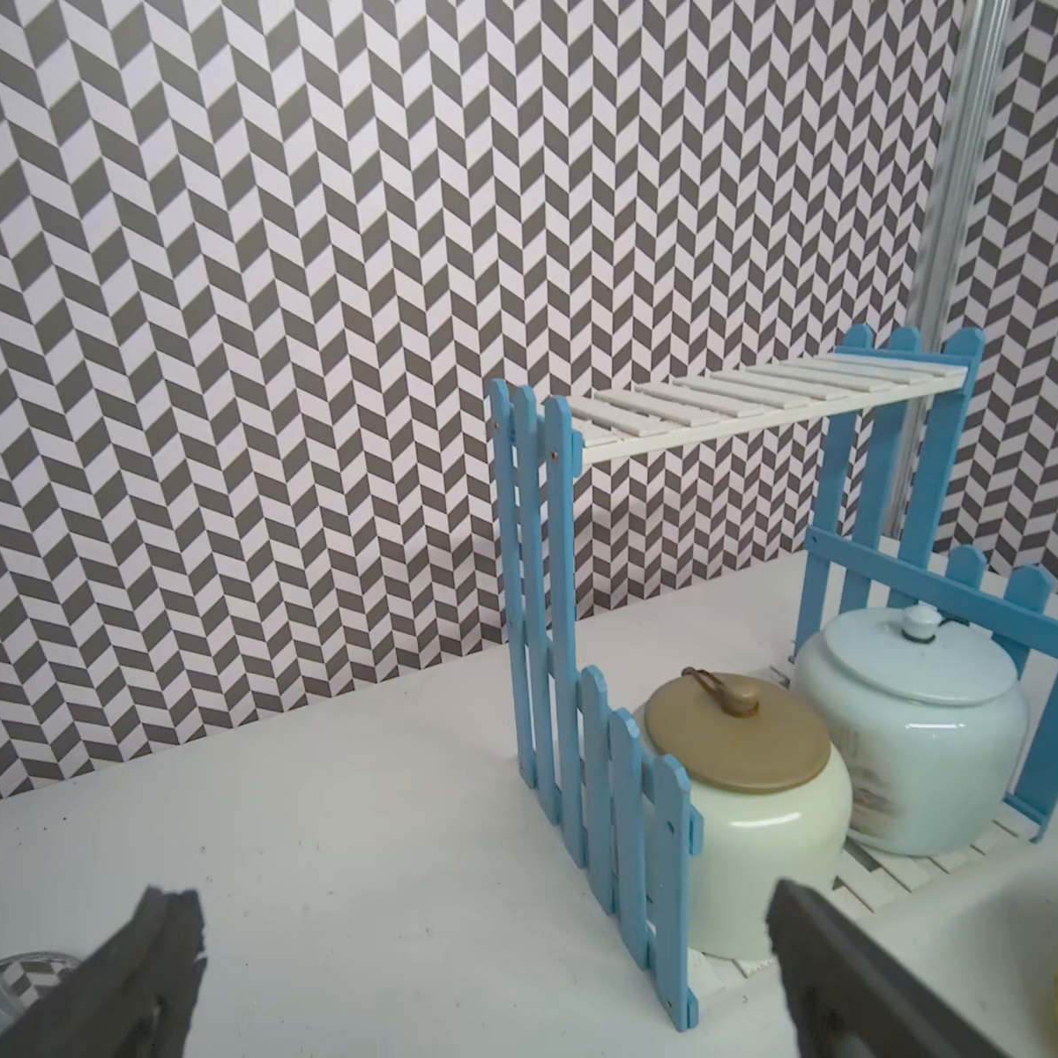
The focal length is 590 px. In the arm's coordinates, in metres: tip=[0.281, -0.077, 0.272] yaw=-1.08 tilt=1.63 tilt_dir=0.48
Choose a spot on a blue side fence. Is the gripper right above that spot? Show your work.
Blue side fence: pixel (594, 773)
Where the gripper would land: below the image
Gap right in the image ≈ 0.068 m
Gap up in the image ≈ 0.201 m
Image right, in the arm's axes = (cos(yaw), sin(yaw)) = (cos(-1.08), sin(-1.08)) = (0.471, -0.882)
Image up, in the arm's axes = (-sin(yaw), cos(yaw)) = (0.882, 0.471)
Move = gap right * image right + gap up * image up = 0.068 * (0.471, -0.882) + 0.201 * (0.882, 0.471) = (0.209, 0.035) m
Target = tip + move = (0.281, -0.077) + (0.209, 0.035) = (0.490, -0.042) m
Distance to move = sqrt(0.209^2 + 0.035^2) = 0.212 m
Lined up (within 0.02 m)? 0.212 >= 0.02, so no
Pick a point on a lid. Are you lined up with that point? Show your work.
Lid: pixel (748, 736)
Where the gripper would land: below the image
Gap right in the image ≈ 0.153 m
Gap up in the image ≈ 0.202 m
Image right, in the arm's axes = (cos(yaw), sin(yaw)) = (cos(-1.08), sin(-1.08)) = (0.471, -0.882)
Image up, in the arm's axes = (-sin(yaw), cos(yaw)) = (0.882, 0.471)
Move = gap right * image right + gap up * image up = 0.153 * (0.471, -0.882) + 0.202 * (0.882, 0.471) = (0.250, -0.040) m
Target = tip + move = (0.281, -0.077) + (0.250, -0.040) = (0.531, -0.117) m
Distance to move = sqrt(0.250^2 + (-0.040)^2) = 0.253 m
Lined up (within 0.02 m)? 0.253 >= 0.02, so no
